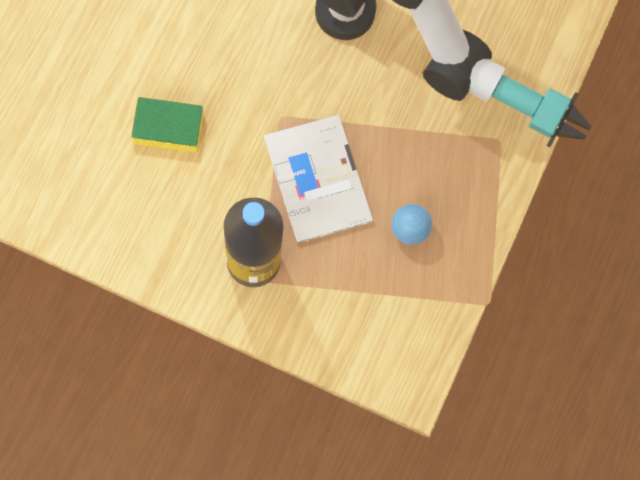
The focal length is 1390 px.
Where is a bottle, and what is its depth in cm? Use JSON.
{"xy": [253, 241], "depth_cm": 200.7}
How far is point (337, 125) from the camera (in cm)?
231.3
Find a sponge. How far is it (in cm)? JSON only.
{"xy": [167, 124], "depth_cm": 227.3}
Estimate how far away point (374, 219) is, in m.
2.292
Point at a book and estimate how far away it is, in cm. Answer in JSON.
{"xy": [318, 179], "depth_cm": 229.0}
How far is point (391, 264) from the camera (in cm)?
227.6
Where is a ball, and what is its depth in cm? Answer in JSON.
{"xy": [411, 224], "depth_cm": 222.5}
